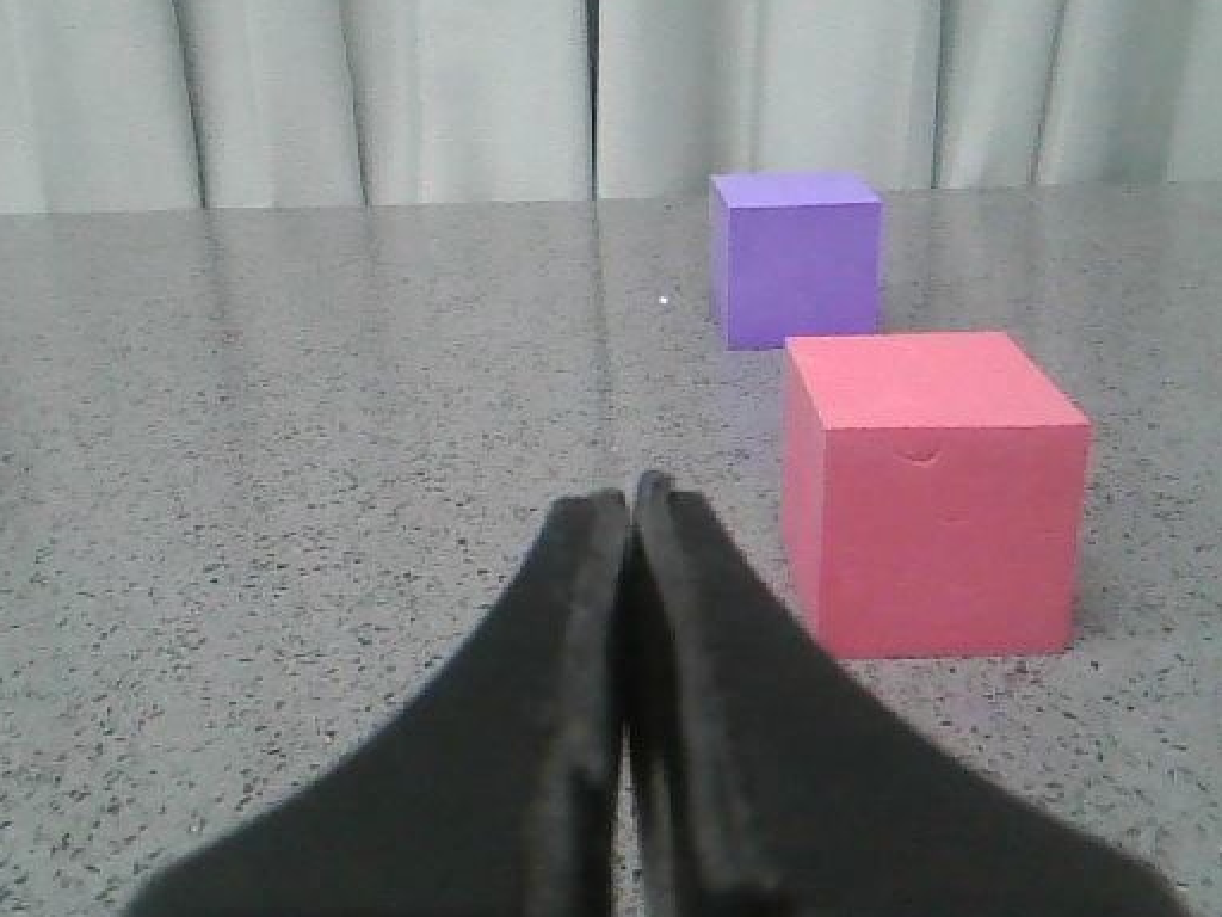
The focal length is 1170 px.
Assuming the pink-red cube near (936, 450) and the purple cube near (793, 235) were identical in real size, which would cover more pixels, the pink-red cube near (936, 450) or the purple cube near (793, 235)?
the pink-red cube
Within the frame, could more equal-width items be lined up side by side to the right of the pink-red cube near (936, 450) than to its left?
no
